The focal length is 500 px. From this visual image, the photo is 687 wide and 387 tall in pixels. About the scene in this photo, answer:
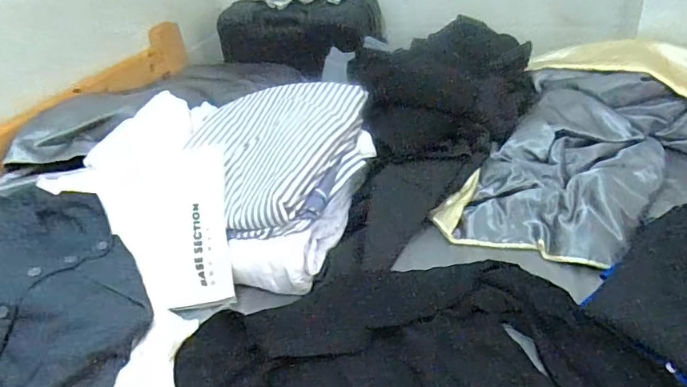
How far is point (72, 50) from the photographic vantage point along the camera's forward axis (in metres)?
1.33

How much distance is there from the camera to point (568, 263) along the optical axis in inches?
30.50

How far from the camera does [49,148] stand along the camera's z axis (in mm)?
1037

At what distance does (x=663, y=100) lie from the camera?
0.96 metres

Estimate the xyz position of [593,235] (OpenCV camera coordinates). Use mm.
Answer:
(412, 69, 793)

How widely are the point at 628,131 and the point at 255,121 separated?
75.1cm

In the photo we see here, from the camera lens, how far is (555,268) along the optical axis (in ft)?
2.55

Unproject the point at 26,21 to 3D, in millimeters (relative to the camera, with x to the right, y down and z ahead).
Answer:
(-744, -408, 1220)

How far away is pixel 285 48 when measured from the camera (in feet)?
4.96

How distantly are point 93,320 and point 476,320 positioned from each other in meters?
0.53

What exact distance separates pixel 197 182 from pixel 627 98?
86.6 cm

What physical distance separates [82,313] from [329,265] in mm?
353

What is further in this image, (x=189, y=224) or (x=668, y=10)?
(x=668, y=10)

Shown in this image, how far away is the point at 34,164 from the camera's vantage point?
1.03 metres

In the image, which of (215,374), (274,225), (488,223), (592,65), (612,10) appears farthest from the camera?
(612,10)

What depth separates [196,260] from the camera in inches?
31.55

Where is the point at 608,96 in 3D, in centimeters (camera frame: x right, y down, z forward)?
(55.9, -20.4, 100.4)

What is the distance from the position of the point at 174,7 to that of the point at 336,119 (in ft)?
3.10

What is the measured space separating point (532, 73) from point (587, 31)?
405 mm

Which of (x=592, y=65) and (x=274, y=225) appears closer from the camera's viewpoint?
(x=274, y=225)

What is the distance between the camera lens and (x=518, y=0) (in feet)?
4.89

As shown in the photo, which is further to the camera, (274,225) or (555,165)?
(555,165)

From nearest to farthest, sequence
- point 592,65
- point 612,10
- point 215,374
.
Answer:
point 215,374 → point 592,65 → point 612,10
